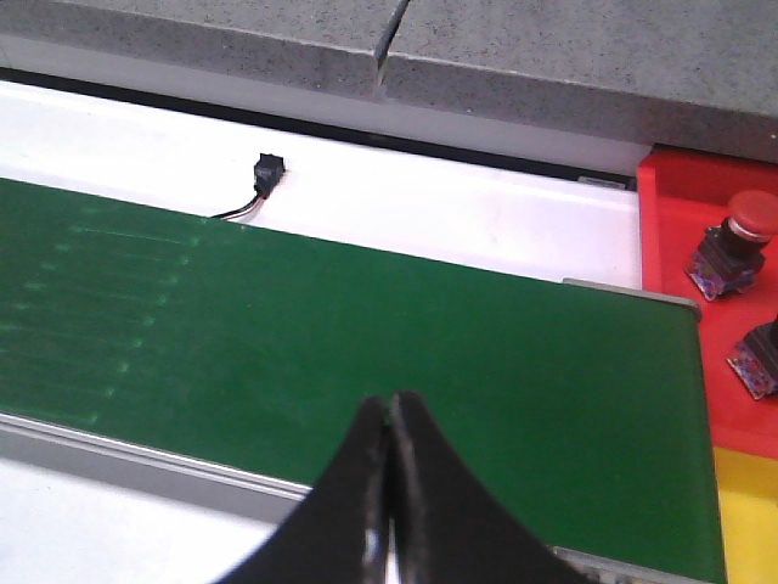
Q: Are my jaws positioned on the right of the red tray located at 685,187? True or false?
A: false
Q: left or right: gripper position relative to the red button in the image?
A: left
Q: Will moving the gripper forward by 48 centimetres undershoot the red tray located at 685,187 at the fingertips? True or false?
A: false
